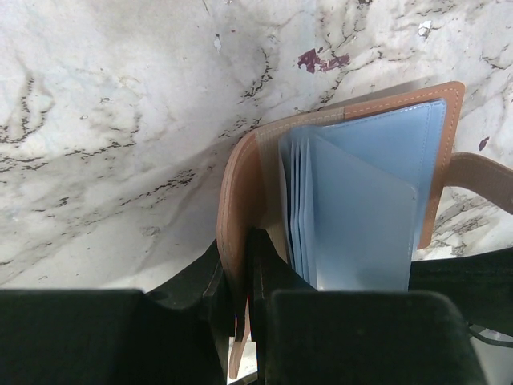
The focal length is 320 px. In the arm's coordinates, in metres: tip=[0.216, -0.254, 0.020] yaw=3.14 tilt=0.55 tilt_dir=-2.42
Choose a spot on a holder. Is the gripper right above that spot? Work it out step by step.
Holder: at (361, 184)
Going straight down, the gripper lands at: (238, 227)
Offset right in the picture ≈ 0.045 m
Offset up in the picture ≈ 0.028 m
Picture right, in the arm's axes = (cos(yaw), sin(yaw)) = (cos(3.14), sin(3.14)) = (-1.000, 0.002)
Picture up, in the arm's axes = (-sin(yaw), cos(yaw)) = (-0.002, -1.000)
Move = offset right · picture right + offset up · picture up = 0.045 · (-1.000, 0.002) + 0.028 · (-0.002, -1.000) = (-0.045, -0.028) m
Goal = tip + move = (0.216, -0.254) + (-0.045, -0.028) = (0.171, -0.282) m
Distance to move = √((-0.045)² + (-0.028)²) = 0.053 m
Lined up (within 0.02 m)? 0.053 ≥ 0.02, so no
